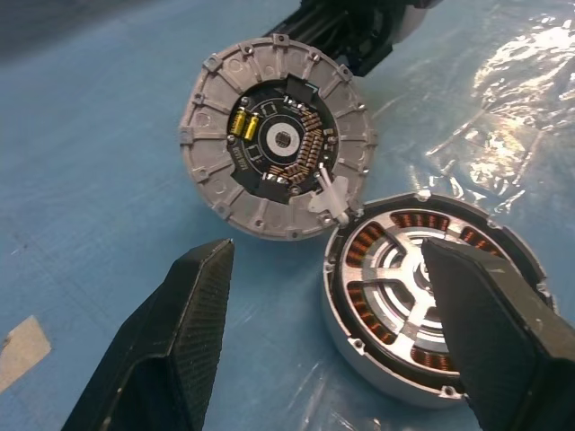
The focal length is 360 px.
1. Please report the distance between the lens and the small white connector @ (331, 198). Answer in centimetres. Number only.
16
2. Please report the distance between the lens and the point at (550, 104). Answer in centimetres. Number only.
29
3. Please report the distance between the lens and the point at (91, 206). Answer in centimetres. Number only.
22
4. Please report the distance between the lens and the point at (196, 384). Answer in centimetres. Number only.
7
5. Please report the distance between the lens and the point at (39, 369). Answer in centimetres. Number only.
16
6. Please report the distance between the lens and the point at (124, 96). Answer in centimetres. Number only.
30
